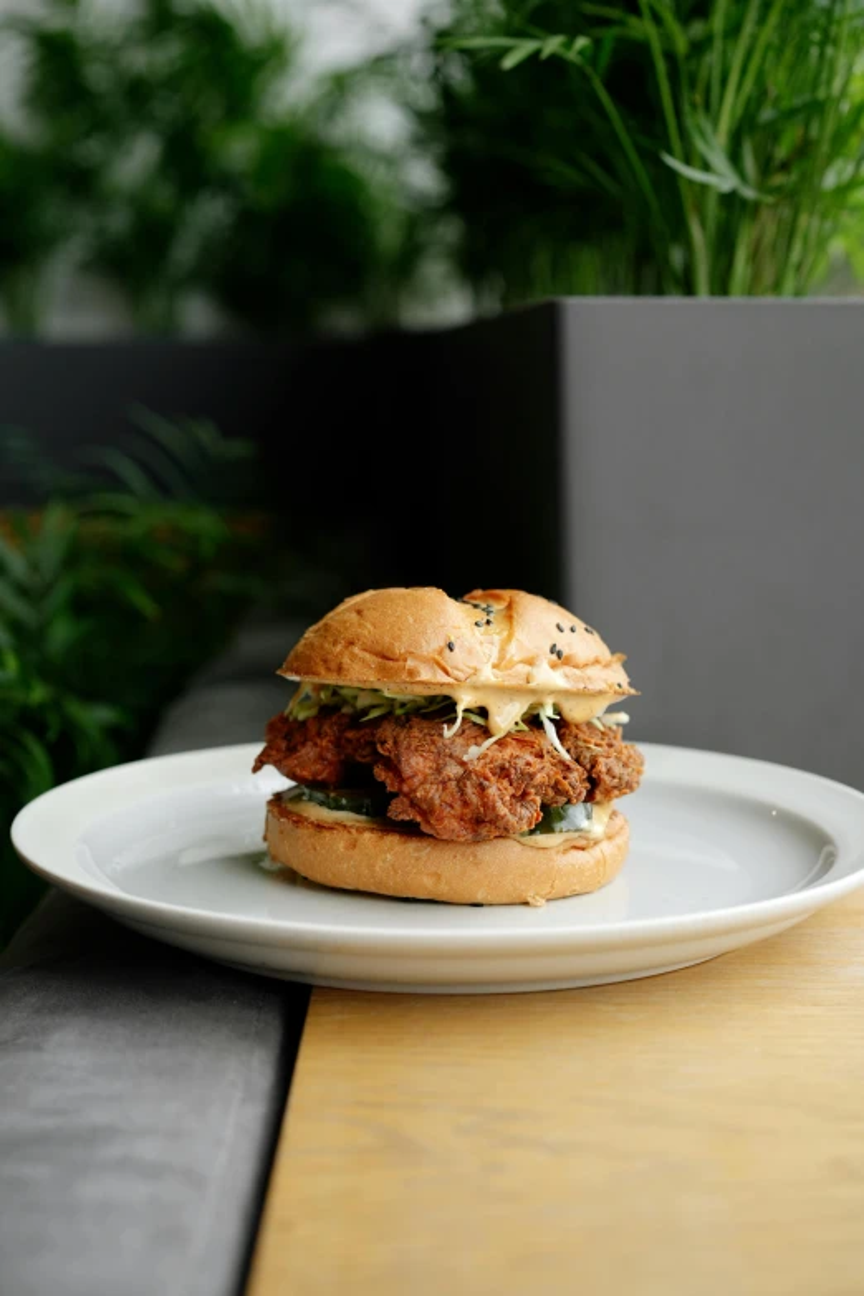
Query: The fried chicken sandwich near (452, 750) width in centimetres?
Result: ~11.8 centimetres.
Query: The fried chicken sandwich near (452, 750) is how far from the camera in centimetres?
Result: ~63.2 centimetres.
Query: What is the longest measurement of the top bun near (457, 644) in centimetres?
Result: ~10.3 centimetres.
